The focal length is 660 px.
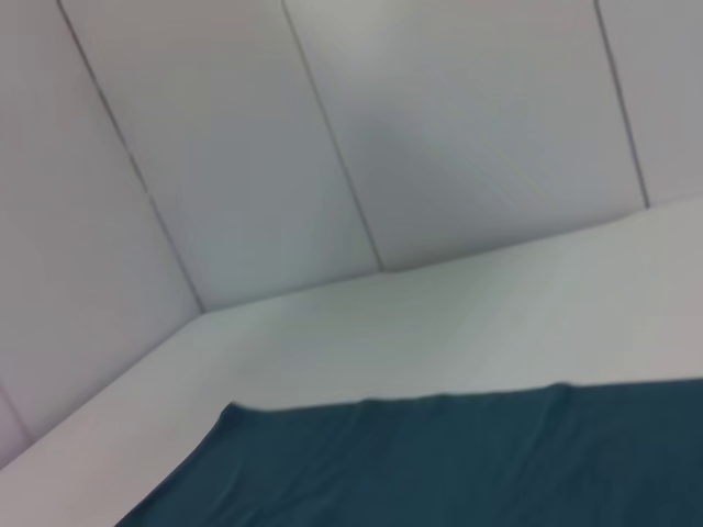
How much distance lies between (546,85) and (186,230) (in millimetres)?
671

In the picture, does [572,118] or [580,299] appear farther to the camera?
[572,118]

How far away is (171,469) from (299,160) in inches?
20.82

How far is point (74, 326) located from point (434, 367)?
62.8 centimetres

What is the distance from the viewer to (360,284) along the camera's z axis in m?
1.04

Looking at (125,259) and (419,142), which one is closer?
(419,142)

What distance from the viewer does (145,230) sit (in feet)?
3.89

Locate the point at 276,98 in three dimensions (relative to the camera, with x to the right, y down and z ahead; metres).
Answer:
(-0.124, -0.257, 1.017)

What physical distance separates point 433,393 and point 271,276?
1.951 ft

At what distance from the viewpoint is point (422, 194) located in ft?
3.21

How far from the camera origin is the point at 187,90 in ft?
3.54

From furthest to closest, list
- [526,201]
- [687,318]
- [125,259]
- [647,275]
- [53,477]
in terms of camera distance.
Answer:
[125,259] > [526,201] > [53,477] > [647,275] > [687,318]

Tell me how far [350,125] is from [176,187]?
0.37 m

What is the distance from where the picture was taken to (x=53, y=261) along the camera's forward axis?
1.02 meters

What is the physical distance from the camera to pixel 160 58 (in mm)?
1073

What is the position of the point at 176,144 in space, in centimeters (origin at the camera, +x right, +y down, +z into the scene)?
(-30.7, -20.7, 113.3)

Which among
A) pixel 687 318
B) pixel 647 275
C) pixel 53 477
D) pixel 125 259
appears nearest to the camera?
pixel 687 318

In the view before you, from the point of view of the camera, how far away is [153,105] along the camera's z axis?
111.9 cm

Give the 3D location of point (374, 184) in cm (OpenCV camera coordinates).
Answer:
(2.5, -12.4, 100.7)

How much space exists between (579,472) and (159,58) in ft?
3.00

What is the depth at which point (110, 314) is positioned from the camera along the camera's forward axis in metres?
1.09

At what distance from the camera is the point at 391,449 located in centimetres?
55.5

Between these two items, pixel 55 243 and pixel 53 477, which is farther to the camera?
pixel 55 243
